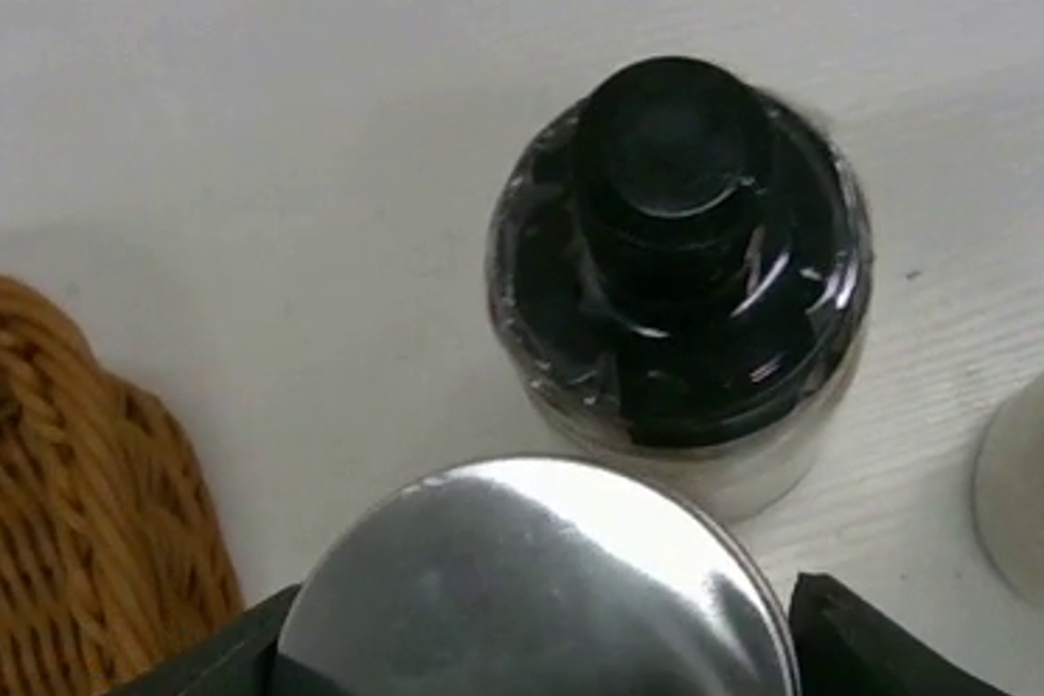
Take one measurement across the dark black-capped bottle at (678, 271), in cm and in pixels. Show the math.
True span ≈ 5.7 cm
Edges: (505, 189), (857, 357)
Apparent span = √((857 - 505)² + (357 - 189)²) = 390 px
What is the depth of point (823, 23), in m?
0.280
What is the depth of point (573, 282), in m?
0.153
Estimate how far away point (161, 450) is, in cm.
25.9
